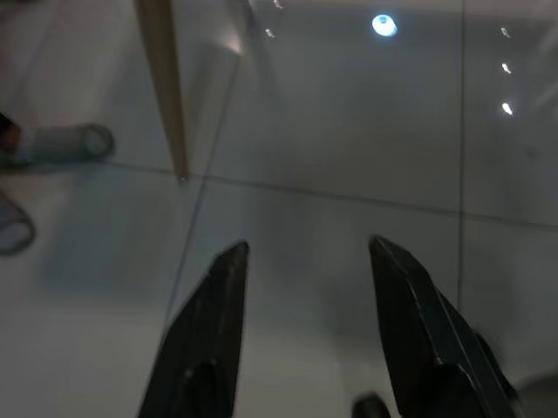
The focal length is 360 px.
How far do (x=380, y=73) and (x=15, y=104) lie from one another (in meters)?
0.89

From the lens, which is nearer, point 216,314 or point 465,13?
point 216,314

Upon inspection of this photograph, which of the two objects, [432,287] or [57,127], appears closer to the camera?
[432,287]

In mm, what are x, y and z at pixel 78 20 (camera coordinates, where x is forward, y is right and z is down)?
(952, -535, -496)

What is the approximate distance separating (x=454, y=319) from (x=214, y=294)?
0.173ft

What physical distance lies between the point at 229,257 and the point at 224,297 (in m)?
0.02

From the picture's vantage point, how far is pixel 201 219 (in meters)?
0.73

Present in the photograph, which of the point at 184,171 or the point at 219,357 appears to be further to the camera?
the point at 184,171

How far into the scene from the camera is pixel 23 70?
905 millimetres

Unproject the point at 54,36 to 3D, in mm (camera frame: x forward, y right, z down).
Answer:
(937, -591, -447)

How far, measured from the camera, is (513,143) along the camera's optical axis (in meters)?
0.82

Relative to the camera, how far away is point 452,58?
0.86 m

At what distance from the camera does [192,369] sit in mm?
67

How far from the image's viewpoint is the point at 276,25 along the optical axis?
90.2cm

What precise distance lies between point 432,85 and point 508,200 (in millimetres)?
317

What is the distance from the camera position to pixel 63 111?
2.799ft

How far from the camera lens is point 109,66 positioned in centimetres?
88.2

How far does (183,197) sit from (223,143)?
0.15 metres

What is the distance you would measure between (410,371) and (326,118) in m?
0.80

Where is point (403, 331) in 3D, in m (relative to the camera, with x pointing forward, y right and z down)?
(0.082, 0.028, 0.029)

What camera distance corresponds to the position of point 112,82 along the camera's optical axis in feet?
2.83
